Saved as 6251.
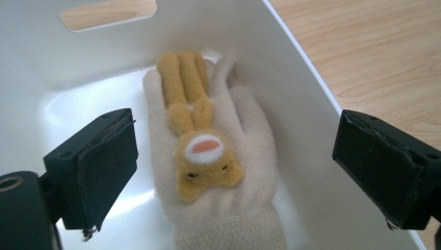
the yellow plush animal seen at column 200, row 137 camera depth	13.4 centimeters.
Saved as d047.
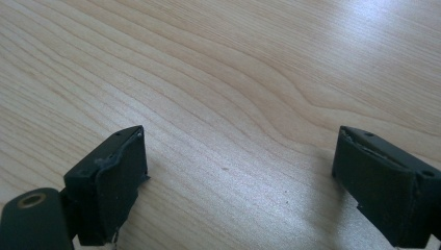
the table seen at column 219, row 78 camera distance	12.7 centimeters.
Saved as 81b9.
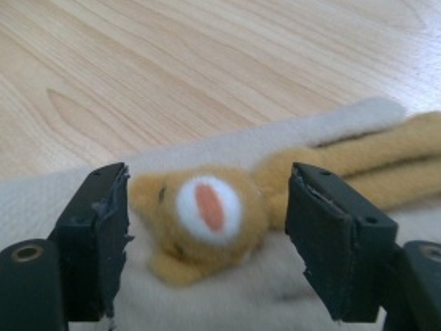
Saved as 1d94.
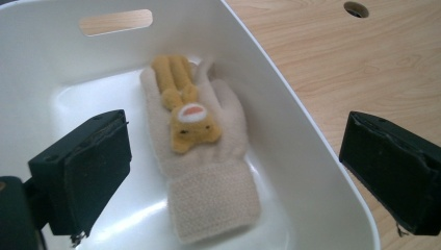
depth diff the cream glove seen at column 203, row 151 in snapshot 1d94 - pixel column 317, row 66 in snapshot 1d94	-14.4 centimeters.
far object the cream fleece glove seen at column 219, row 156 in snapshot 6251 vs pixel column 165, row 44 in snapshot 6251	Pixel column 165, row 44 in snapshot 6251.
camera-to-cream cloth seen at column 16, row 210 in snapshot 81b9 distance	13.2 centimeters.
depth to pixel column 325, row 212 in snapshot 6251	15.7 centimeters.
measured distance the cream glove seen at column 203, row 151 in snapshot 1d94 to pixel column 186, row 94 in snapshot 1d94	5.8 centimeters.
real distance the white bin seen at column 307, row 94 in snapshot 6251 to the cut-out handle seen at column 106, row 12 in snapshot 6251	23.7 centimeters.
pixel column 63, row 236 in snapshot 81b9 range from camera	6.6 centimeters.
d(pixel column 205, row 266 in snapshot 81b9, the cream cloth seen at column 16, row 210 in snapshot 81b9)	8.0 centimeters.
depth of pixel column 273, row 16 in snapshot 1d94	37.4 centimeters.
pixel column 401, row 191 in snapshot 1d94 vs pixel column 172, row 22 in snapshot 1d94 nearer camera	Pixel column 401, row 191 in snapshot 1d94.
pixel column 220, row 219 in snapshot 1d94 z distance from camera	17.1 centimeters.
